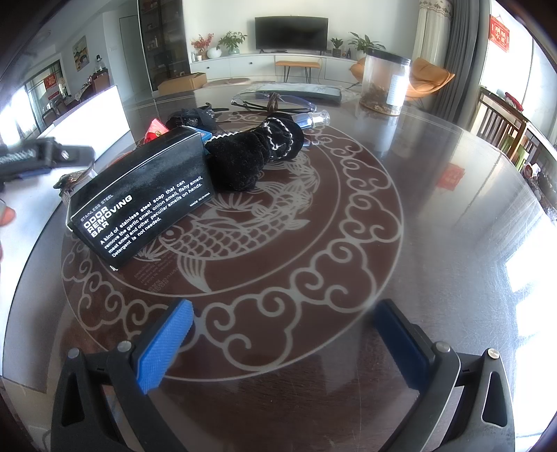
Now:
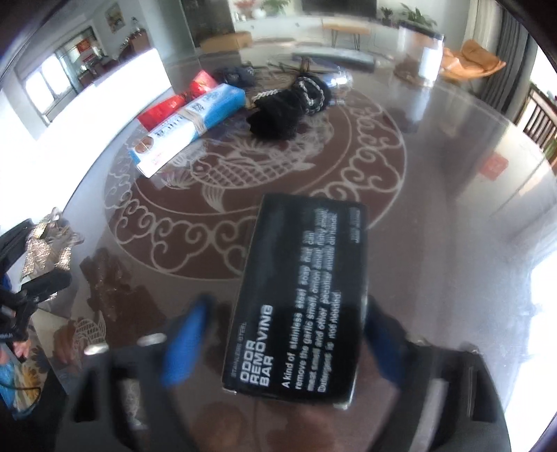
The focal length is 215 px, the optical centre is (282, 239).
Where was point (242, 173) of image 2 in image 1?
[224, 238]
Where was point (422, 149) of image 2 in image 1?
[410, 185]
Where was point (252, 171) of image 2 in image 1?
[236, 235]
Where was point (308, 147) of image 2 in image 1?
[297, 200]
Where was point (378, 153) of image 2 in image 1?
[372, 198]
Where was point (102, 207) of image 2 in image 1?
[60, 277]
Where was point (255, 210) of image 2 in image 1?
[250, 287]
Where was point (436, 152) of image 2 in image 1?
[423, 185]
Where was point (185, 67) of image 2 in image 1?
[143, 110]
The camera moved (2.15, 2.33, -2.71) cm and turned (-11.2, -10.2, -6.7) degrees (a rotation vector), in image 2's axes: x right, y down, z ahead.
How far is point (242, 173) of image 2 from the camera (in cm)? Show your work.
In image 1: (224, 238)
Lens distortion: small
Corrected for the turn = (224, 238) rotated by (11.2, 10.2, 6.7) degrees = (266, 192)
Disparity in x = 266 - 242 = 24 px
Pixels from centre = 266 - 282 = -16 px
Depth = (focal length × move right - pixels from centre × move ahead) / disparity = (215 × 2.15 - (-16) × (-2.71)) / 24 = (462.25 - 43.36) / 24 = 418.89 / 24 = 17.5 cm
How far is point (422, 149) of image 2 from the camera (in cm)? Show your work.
In image 1: (410, 185)
Lens distortion: too large to triangulate
Estimated depth ≈ 17.0 cm
